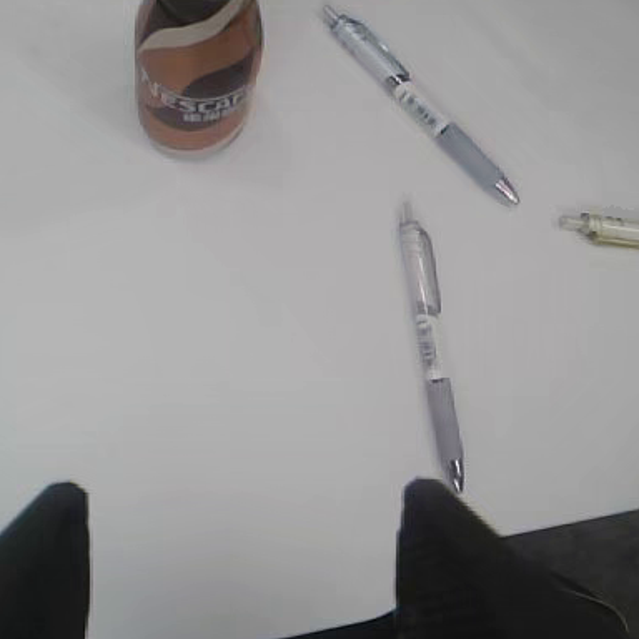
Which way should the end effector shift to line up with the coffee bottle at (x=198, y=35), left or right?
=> Left
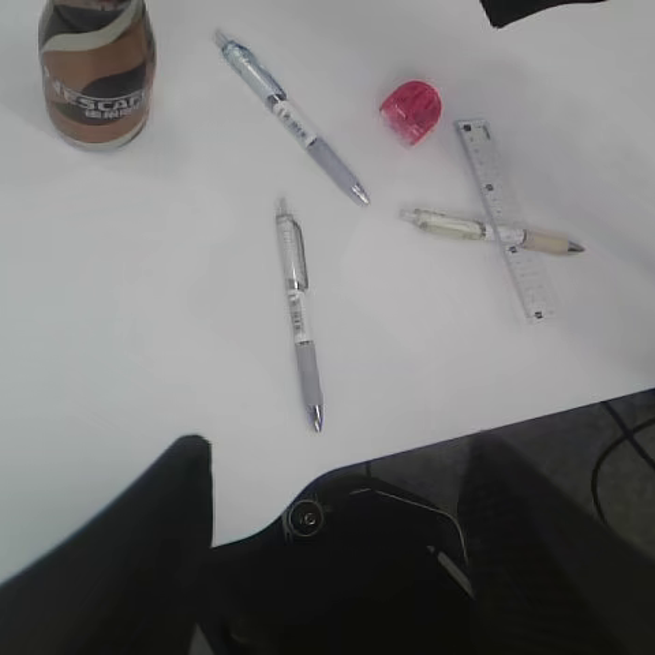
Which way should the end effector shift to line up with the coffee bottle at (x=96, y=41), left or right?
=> Left
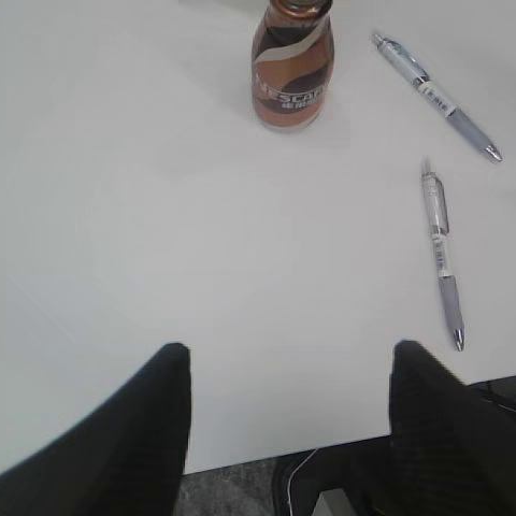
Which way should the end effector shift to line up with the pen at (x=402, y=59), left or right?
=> Right
